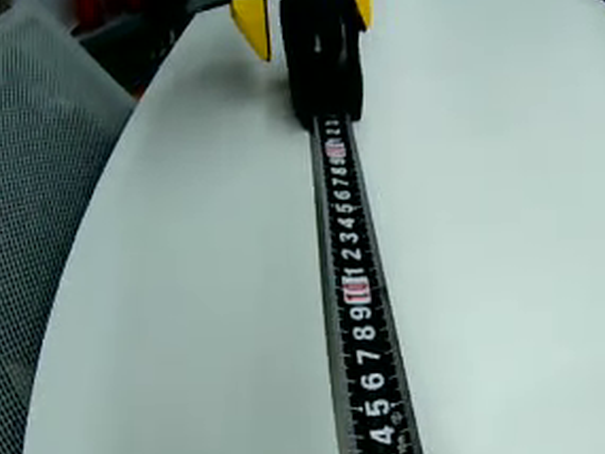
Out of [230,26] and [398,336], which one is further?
[230,26]

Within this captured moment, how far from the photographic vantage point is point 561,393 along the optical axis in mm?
134

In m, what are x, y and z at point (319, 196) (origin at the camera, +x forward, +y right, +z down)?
(0.225, 0.008, -0.015)

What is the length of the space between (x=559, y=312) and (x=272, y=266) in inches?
5.02

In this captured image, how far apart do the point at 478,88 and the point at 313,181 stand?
0.14 meters

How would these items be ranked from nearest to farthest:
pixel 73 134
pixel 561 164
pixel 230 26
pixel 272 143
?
pixel 561 164 < pixel 272 143 < pixel 73 134 < pixel 230 26

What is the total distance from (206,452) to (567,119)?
272 millimetres

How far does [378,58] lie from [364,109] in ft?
0.26

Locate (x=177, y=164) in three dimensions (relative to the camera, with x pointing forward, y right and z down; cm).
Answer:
(28.6, -8.3, -4.2)

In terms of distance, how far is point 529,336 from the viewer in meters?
0.15

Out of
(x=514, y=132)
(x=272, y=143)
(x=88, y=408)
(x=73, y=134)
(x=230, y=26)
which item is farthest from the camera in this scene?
(x=230, y=26)

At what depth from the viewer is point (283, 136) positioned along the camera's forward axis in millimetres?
279

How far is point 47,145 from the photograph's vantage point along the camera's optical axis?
31.0cm

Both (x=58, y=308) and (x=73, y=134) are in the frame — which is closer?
(x=58, y=308)

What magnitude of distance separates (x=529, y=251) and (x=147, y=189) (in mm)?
224

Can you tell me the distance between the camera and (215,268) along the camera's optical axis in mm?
214

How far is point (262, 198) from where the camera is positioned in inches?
9.51

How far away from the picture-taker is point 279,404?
159mm

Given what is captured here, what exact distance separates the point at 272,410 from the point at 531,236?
0.14 meters

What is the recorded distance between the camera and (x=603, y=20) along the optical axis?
36.6 cm

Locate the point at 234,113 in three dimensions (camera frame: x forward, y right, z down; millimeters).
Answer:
(317, -51, -82)

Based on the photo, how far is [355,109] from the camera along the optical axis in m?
0.27

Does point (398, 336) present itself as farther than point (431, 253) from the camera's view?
No
